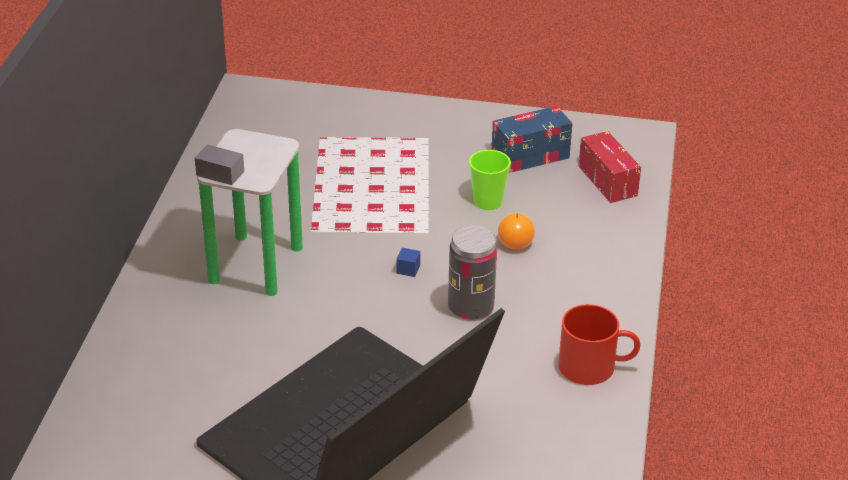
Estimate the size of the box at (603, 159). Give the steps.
Real size ~ 14.6 cm
Edge pixels: (584, 137), (635, 196)
Size in the image = sqrt((635 - 584)**2 + (196 - 137)**2) = 78 px
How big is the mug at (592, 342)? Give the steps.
Real size ~ 12.4 cm
Edge pixels: (562, 373), (617, 318)
Size in the image = sqrt((617 - 562)**2 + (373 - 318)**2) = 78 px
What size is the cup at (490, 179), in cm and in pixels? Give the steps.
Real size ~ 10.8 cm
Edge pixels: (490, 150), (490, 209)
Size in the image = 209 - 150 = 59 px
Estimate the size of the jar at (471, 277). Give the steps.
Real size ~ 15.8 cm
Edge pixels: (471, 318), (473, 225)
Size in the image = sqrt((473 - 471)**2 + (318 - 225)**2) = 93 px
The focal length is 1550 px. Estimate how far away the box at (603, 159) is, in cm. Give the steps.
Depth = focal length * real size / size in the image = 1550 * 14.6 / 78 = 290.1 cm
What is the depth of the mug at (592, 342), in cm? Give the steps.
Depth = focal length * real size / size in the image = 1550 * 12.4 / 78 = 246.4 cm
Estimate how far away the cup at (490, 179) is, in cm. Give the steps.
Depth = focal length * real size / size in the image = 1550 * 10.8 / 59 = 283.7 cm
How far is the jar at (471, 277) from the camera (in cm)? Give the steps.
Depth = focal length * real size / size in the image = 1550 * 15.8 / 93 = 263.3 cm
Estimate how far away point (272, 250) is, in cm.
257.6
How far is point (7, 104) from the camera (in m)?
2.124
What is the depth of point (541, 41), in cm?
447.2
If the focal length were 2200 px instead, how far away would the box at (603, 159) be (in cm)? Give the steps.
Depth = focal length * real size / size in the image = 2200 * 14.6 / 78 = 411.8 cm
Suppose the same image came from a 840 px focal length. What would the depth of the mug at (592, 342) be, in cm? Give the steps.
Depth = focal length * real size / size in the image = 840 * 12.4 / 78 = 133.5 cm
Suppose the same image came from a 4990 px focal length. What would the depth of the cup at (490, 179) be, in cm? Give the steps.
Depth = focal length * real size / size in the image = 4990 * 10.8 / 59 = 913.4 cm
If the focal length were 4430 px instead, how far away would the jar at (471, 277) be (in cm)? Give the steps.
Depth = focal length * real size / size in the image = 4430 * 15.8 / 93 = 752.6 cm
